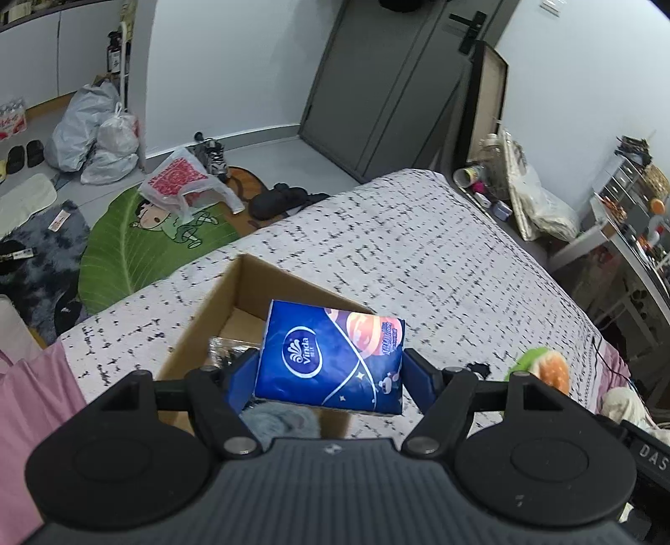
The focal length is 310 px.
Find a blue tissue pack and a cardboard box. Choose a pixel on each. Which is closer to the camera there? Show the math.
Blue tissue pack: at (331, 358), depth ≈ 13.8 cm
Cardboard box: at (235, 309), depth ≈ 37.0 cm
Comparison: 13.8 < 37.0
Answer: blue tissue pack
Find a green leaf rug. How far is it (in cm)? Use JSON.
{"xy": [138, 245], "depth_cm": 88.9}
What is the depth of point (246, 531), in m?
0.036
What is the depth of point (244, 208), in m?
1.129
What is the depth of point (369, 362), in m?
0.139
